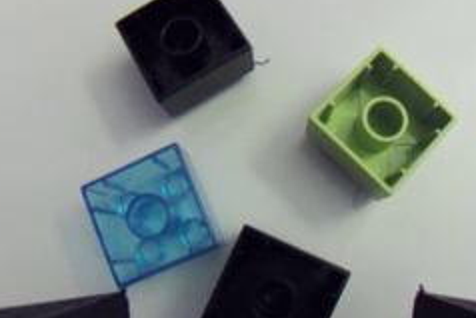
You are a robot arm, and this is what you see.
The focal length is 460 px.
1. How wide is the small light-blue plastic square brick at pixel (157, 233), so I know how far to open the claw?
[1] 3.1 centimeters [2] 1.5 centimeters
1
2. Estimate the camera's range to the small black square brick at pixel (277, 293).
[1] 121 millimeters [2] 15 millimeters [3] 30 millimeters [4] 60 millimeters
1
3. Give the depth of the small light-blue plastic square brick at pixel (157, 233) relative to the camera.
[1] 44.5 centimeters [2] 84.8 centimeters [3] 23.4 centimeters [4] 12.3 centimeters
4
